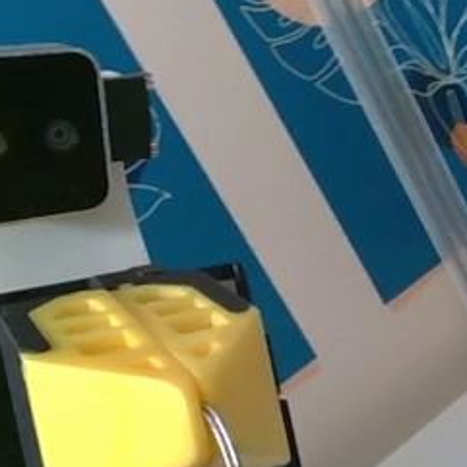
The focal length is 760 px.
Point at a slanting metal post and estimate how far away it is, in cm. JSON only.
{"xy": [345, 47], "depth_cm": 87.3}
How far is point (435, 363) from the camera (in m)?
0.980
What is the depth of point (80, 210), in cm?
20.3
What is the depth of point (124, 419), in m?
0.130
